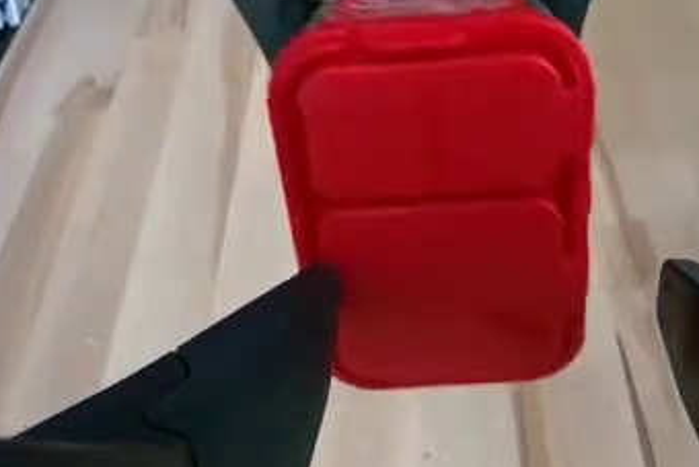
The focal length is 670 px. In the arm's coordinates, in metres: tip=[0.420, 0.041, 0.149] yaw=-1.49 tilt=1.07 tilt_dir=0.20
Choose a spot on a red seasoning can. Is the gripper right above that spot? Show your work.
Red seasoning can: at (434, 87)
Going straight down, the gripper lands at: (517, 310)
Gap right in the picture ≈ -0.006 m
Gap up in the picture ≈ 0.019 m
Picture right, in the arm's axes = (cos(yaw), sin(yaw)) = (cos(-1.49), sin(-1.49)) = (0.081, -0.997)
Picture up, in the arm's axes = (-sin(yaw), cos(yaw)) = (0.997, 0.081)
Move = gap right × picture right + gap up × picture up = -0.006 × (0.081, -0.997) + 0.019 × (0.997, 0.081) = (0.018, 0.008) m
Goal = tip + move = (0.420, 0.041) + (0.018, 0.008) = (0.438, 0.049) m
Distance to move = √(0.018² + 0.008²) = 0.01970 m
Lined up (within 0.02 m)? 0.01970 < 0.02, so yes
